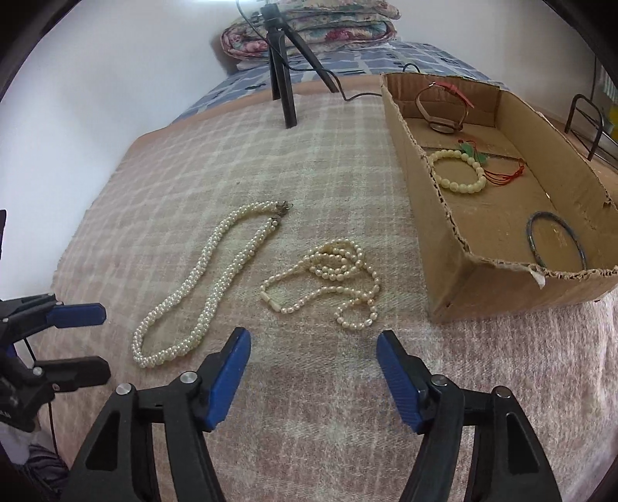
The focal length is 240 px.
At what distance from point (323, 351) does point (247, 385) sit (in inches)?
1.94

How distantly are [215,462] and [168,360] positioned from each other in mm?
77

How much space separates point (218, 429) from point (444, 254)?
0.505 ft

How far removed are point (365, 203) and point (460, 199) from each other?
7.6 cm

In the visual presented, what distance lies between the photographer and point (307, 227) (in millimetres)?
172

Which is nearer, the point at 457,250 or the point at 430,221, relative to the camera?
the point at 457,250

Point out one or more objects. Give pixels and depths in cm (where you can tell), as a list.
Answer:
- watch [440,112]: 20.8 cm
- cream bead bracelet [459,181]
- cardboard box [420,185]
- dark bangle [556,243]
- cable [362,94]
- thick twisted pearl necklace [216,263]

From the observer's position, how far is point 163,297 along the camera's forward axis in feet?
0.56

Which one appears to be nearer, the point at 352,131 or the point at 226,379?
the point at 226,379

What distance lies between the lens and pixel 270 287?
0.15 m

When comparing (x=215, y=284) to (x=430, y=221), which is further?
(x=215, y=284)

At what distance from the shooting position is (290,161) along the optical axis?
0.22 metres

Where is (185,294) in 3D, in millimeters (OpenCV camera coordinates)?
(-96, 20, 164)

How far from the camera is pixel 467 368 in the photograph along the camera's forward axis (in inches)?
3.96

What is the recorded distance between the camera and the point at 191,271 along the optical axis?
17.5 centimetres

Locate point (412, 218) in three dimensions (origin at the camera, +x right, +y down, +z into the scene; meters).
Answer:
(0.071, -0.035, 0.154)

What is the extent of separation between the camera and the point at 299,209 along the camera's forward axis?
18.3cm

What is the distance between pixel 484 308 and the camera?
0.09 metres
